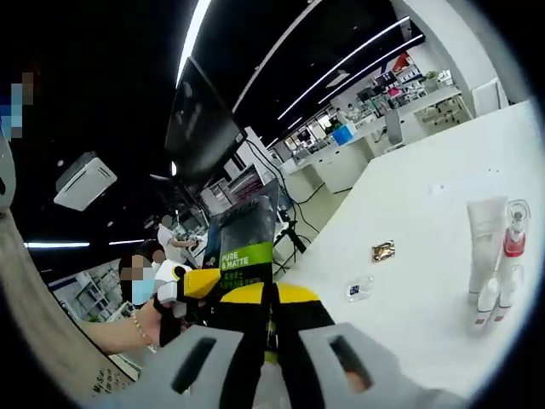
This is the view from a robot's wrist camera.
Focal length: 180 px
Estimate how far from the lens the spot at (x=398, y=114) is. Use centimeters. 135
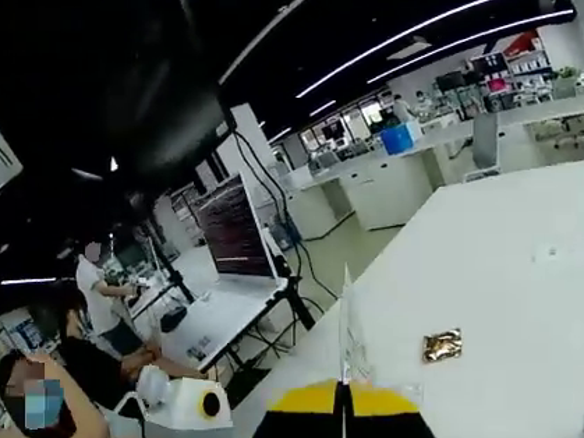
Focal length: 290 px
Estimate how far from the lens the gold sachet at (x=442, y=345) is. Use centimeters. 38
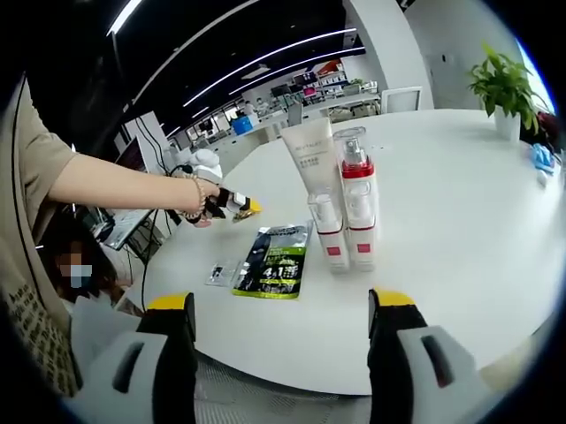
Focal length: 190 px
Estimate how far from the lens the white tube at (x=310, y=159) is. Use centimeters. 21
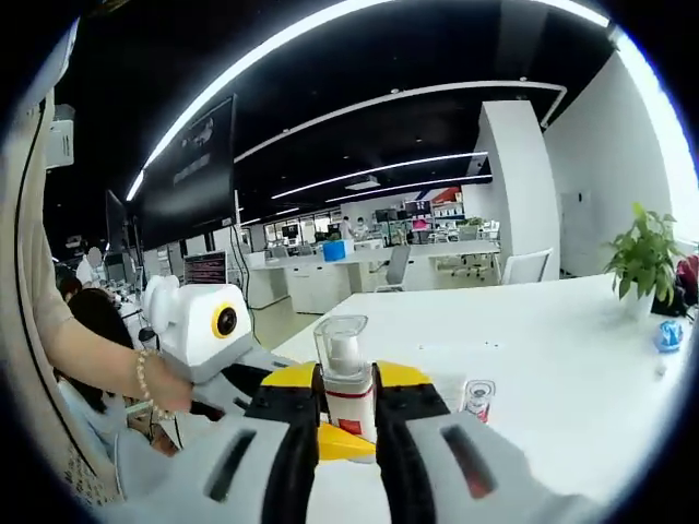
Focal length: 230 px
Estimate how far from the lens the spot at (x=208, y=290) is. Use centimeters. 14
